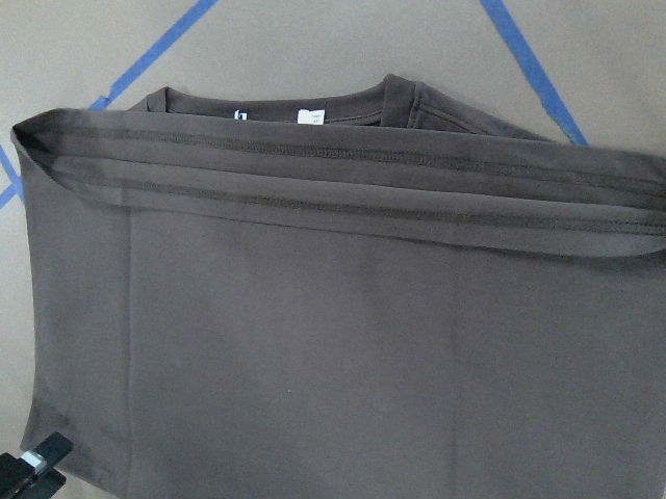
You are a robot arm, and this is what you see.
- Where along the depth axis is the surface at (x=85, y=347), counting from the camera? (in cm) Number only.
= 42.1
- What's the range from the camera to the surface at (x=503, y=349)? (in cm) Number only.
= 30.3
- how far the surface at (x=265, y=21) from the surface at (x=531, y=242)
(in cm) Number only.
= 22.5
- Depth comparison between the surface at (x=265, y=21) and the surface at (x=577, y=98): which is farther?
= surface at (x=265, y=21)
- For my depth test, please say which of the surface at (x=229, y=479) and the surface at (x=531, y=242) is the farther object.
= surface at (x=229, y=479)
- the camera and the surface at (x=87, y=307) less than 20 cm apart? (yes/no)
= no
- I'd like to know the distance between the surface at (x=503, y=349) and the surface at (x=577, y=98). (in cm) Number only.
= 15.5
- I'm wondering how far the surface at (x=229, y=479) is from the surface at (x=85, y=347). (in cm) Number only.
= 17.0
